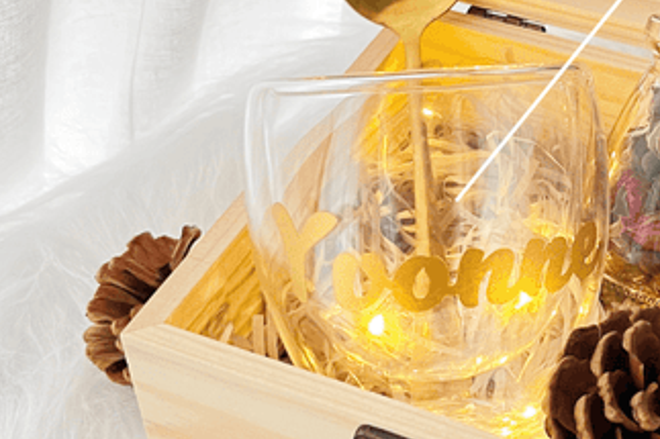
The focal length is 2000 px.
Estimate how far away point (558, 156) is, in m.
0.49
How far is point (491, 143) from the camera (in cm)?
48.9
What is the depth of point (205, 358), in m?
0.47
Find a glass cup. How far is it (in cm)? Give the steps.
Position in the image: (430, 227)
Opposite edges: (250, 178), (597, 272)
Size in pixels = √((597 − 250)² + (272 − 178)²) = 360 px
True size ≈ 8.7 cm
Depth = focal length × true size / size in pixels = 2000 × 8.7 / 360 = 48.3 cm
